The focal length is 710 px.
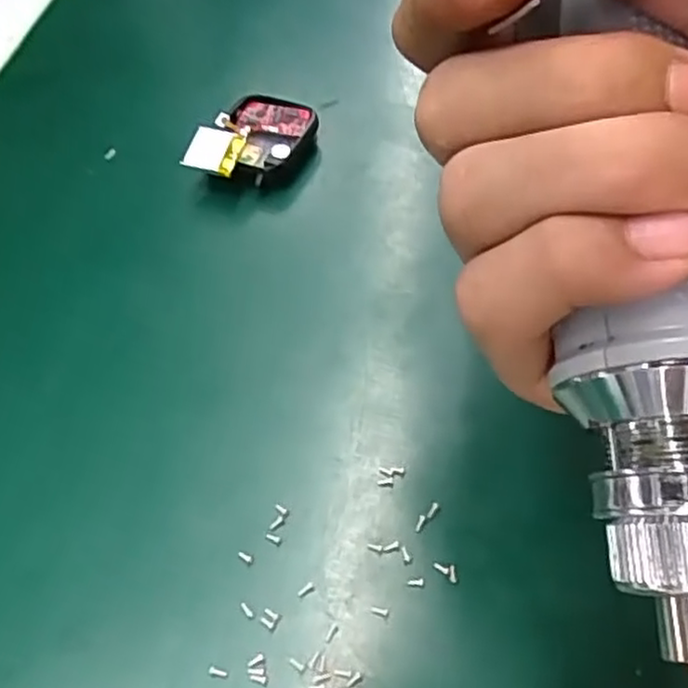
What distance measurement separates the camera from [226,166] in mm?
272

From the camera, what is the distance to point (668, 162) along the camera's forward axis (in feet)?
0.332

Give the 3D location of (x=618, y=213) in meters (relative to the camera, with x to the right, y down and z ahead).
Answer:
(0.041, -0.019, 0.106)

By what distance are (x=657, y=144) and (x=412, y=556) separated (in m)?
0.128

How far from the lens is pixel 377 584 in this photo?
189 mm

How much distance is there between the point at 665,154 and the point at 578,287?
0.022m

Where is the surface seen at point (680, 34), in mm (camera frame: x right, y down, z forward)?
(57, -52, 120)

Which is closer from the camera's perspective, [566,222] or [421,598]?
[566,222]

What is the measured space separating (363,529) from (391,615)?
0.025m

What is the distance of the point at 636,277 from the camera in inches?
4.15

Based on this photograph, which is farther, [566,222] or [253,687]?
[253,687]

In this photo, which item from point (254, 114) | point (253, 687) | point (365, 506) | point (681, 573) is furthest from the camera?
point (254, 114)

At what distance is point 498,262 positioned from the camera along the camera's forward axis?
11.7 centimetres

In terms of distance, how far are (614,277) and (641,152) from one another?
18 millimetres

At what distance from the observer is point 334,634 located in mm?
181

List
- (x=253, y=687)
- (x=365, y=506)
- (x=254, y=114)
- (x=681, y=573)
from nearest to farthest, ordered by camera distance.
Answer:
(x=681, y=573) → (x=253, y=687) → (x=365, y=506) → (x=254, y=114)

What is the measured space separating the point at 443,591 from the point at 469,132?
0.120m

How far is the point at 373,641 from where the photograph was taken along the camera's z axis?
180mm

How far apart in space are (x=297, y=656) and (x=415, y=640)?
0.097ft

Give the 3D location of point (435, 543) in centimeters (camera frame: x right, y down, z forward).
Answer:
(2.5, 5.4, 19.5)

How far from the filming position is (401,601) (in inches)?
7.31

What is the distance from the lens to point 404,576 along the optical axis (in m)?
0.190
